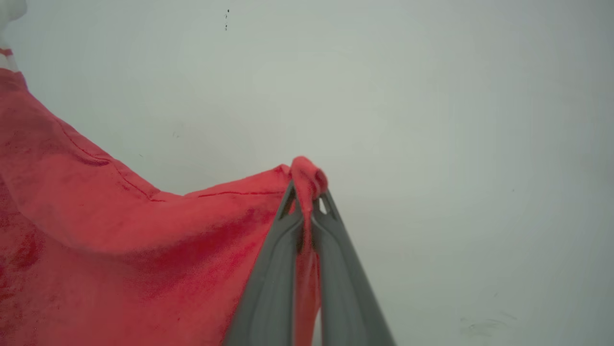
Query: Can you tell how far point (340,91) is from the camera?
Result: approx. 445 mm
Query: What distance separates point (212,148) from the camera?
Result: approx. 513 mm
Query: Camera distance of point (502,286)?
Result: approx. 395 mm
Query: Range to point (432,299)?
Result: approx. 443 mm
Query: what depth is point (457,97) at
Result: approx. 406 mm
Query: How far does point (470,45) lie from the point of view of this shot?
Result: approx. 400 mm
Query: What's the depth to point (217,61)?
Result: approx. 458 mm
